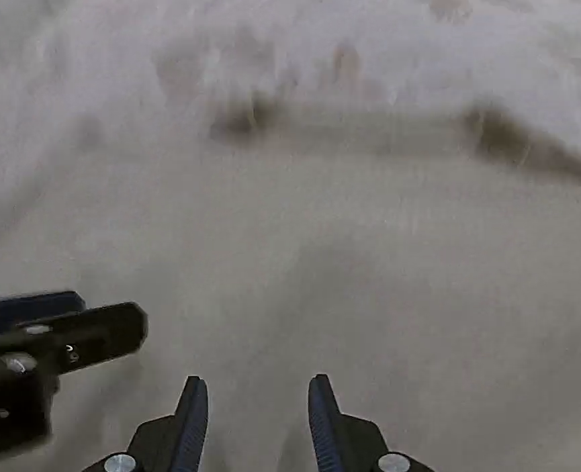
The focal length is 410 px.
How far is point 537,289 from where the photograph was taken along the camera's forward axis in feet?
0.54

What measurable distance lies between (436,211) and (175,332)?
0.14 meters

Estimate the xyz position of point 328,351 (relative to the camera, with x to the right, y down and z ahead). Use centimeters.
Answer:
(1.7, 4.9, 17.0)

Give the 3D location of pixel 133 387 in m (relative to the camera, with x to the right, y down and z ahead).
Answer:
(-0.075, 0.072, 0.179)

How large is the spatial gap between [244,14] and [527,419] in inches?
15.81

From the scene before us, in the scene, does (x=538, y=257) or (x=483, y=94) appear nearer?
(x=538, y=257)

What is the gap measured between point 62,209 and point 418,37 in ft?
0.98

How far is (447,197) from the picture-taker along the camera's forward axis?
7.92 inches

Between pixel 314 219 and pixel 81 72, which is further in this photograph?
pixel 81 72

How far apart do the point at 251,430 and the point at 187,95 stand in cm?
25.0

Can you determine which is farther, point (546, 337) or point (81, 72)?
point (81, 72)

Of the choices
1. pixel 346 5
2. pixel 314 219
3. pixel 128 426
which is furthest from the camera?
pixel 346 5

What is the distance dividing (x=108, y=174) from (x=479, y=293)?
246 mm

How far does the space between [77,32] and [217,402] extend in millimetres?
586

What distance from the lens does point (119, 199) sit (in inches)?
10.02

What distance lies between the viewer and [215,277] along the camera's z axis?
0.20 meters

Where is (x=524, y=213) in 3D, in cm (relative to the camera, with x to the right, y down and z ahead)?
(12.0, -1.4, 18.7)

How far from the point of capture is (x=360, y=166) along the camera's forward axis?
0.22 meters

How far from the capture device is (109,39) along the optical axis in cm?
44.3

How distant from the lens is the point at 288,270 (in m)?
0.20

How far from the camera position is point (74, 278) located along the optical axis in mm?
225

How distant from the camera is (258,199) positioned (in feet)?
0.74

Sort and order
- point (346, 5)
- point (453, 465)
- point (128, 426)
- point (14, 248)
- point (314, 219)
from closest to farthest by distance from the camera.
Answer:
point (453, 465)
point (128, 426)
point (314, 219)
point (14, 248)
point (346, 5)
